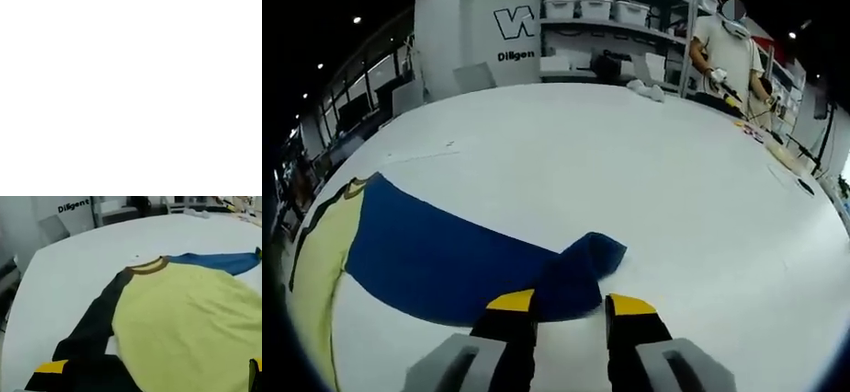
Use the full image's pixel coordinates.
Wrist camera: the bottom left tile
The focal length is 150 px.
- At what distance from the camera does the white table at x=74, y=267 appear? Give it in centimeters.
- 52.0 centimeters
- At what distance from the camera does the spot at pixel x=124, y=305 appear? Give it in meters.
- 0.327 meters
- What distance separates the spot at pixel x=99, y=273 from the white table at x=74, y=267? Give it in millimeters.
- 133 millimeters
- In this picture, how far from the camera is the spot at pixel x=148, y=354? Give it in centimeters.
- 22.7 centimeters
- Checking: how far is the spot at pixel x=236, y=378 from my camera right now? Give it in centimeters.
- 15.7 centimeters
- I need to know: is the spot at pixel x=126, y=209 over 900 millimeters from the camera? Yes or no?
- Yes
